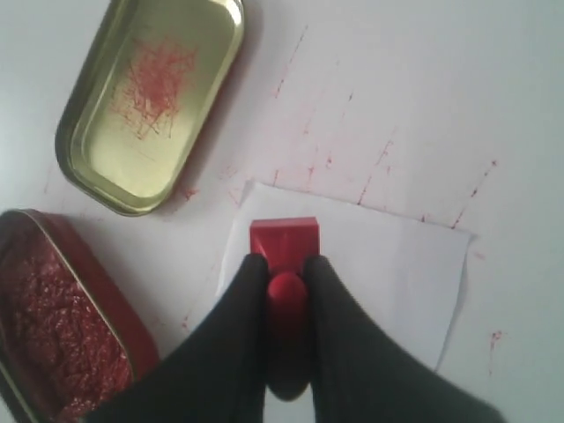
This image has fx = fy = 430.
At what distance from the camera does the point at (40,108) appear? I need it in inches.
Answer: Maybe 10.7 inches.
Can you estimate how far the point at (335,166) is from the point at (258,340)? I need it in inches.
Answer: Just about 5.6 inches.
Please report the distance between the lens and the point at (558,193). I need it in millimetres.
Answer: 184 millimetres.
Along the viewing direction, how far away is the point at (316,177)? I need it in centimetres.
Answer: The depth is 21.7 centimetres.
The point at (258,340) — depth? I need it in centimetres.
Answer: Roughly 8.3 centimetres from the viewpoint.
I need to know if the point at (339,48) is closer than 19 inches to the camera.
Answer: Yes.
